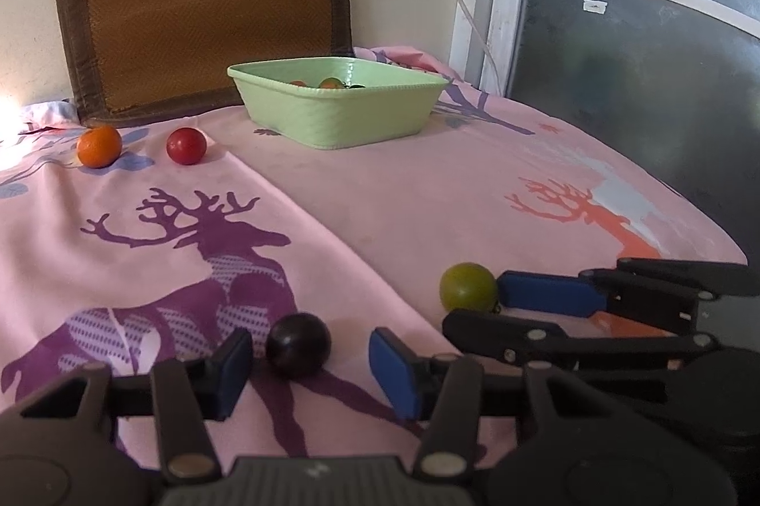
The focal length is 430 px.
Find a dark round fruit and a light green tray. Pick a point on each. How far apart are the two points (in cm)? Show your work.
Dark round fruit: at (299, 345), depth ≈ 15.0 cm
Light green tray: at (397, 102), depth ≈ 34.0 cm
Difference in the image plane ≈ 16.9 cm
Depth difference = 34.0 - 15.0 = 19.0 cm
Straight-line distance = √(difference in the image plane² + depth difference²) = √(16.9² + 19.0²) = 25.4 cm
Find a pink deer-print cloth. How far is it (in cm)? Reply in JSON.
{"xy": [25, 265], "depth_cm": 19.2}
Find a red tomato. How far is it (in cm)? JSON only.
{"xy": [187, 146], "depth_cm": 29.7}
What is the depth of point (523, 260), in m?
0.231
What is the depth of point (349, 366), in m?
0.163
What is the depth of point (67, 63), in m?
0.412
